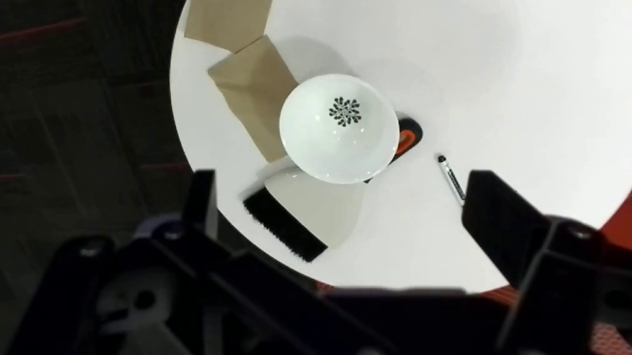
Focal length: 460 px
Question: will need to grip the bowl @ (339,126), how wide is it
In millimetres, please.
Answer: 142 millimetres

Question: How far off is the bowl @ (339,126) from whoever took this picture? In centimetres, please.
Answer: 59.8 centimetres

